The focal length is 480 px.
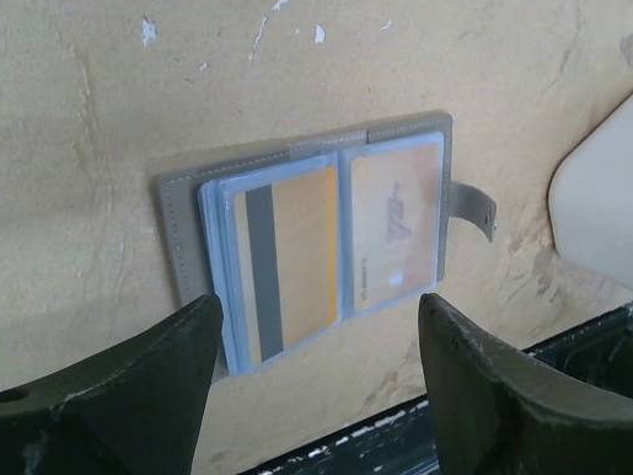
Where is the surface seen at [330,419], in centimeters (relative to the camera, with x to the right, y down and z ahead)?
(0.9, 11.1, 29.6)

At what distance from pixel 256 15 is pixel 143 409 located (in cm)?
15.3

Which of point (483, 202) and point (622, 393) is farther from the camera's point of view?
point (622, 393)

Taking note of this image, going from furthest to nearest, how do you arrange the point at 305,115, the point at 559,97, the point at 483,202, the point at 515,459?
the point at 559,97 > the point at 483,202 > the point at 305,115 > the point at 515,459

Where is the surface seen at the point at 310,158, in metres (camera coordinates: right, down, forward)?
(-0.003, -0.035, 0.213)

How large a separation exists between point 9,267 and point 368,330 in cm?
18.5

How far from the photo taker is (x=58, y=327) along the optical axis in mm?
191

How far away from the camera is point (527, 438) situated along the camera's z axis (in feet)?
0.207

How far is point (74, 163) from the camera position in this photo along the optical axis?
0.173m

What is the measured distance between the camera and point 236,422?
257 millimetres

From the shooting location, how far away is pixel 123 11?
164 millimetres

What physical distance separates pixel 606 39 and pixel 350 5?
8.55 inches

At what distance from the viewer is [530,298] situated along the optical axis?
1.238 ft

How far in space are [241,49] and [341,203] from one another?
0.082 meters

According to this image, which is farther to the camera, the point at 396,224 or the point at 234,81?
the point at 396,224

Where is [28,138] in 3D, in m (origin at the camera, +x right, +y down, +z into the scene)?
(-0.096, -0.033, 0.163)

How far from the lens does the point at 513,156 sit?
30.2 cm

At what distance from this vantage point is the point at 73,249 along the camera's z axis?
18.3 cm

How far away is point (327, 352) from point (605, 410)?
0.220 metres

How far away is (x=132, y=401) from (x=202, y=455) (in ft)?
0.616

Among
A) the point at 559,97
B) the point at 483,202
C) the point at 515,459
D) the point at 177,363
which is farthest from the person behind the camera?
the point at 559,97

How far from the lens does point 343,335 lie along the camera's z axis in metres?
0.277

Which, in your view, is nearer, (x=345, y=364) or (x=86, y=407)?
(x=86, y=407)
